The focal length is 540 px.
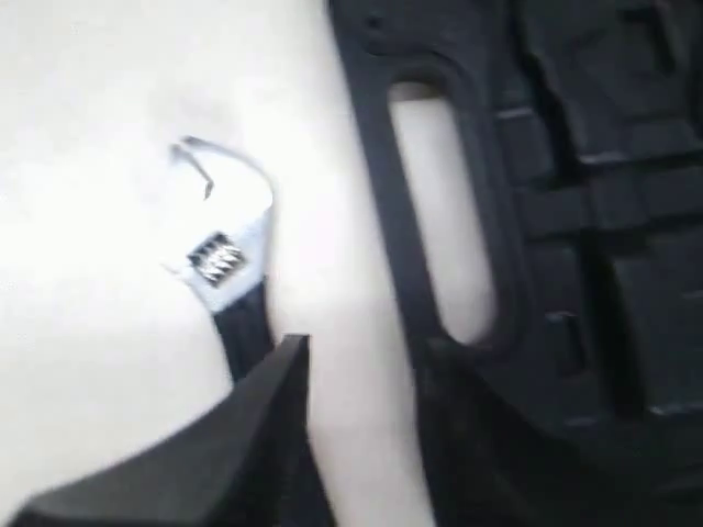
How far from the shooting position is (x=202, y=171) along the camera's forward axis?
0.207 m

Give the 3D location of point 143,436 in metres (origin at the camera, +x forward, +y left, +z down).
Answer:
(0.200, 0.076, 0.072)

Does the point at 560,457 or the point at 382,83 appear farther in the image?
the point at 382,83

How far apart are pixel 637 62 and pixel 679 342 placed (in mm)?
97

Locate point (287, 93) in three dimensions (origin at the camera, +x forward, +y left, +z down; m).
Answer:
(0.211, 0.025, -0.057)

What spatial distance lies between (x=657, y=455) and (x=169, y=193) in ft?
0.635

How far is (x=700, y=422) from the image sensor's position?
180 millimetres

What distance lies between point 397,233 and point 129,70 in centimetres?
12.1

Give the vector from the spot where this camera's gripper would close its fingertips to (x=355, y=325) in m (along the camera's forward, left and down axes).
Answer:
(0.087, 0.000, -0.001)

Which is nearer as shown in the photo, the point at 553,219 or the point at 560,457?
the point at 560,457

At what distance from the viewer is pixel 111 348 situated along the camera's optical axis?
20.1cm

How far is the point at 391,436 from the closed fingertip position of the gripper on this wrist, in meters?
0.095

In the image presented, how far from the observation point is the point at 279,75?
0.212m

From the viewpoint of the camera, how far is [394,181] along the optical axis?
0.183 m

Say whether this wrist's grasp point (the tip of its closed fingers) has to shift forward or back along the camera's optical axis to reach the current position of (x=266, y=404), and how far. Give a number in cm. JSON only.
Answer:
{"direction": "back", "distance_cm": 3.6}

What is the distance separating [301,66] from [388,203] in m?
0.071

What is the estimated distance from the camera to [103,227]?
0.204m

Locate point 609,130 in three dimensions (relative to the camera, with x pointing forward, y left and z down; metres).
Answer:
(0.187, -0.088, -0.037)

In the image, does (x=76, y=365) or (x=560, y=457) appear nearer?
(x=560, y=457)

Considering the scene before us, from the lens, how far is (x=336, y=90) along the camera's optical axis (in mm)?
213

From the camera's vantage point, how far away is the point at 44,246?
0.202m

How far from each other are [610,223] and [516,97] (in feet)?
0.175

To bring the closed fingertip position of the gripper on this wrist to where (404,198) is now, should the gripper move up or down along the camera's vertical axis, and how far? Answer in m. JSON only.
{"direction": "up", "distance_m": 0.048}

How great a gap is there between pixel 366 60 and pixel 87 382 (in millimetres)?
153

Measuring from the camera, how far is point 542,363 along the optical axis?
0.588 feet
